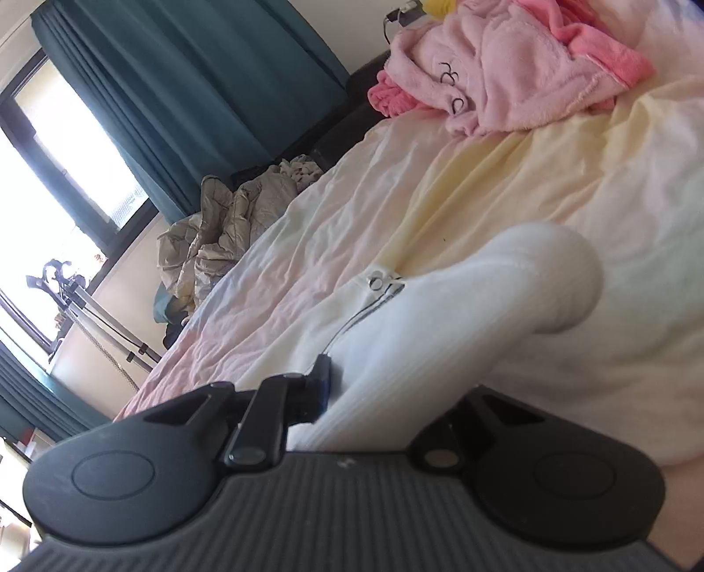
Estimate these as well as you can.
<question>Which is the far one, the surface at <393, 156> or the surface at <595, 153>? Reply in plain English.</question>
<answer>That would be the surface at <393, 156>.</answer>
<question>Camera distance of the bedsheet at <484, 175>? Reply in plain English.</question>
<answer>0.302 metres from the camera.</answer>
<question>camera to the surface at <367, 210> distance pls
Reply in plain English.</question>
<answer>Depth: 0.396 metres.</answer>
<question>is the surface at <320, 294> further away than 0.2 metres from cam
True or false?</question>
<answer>true</answer>
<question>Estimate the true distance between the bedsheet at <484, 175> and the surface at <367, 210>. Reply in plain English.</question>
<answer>0.149 metres</answer>
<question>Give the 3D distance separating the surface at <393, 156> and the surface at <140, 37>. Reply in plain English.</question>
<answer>That's roughly 1.613 metres.</answer>
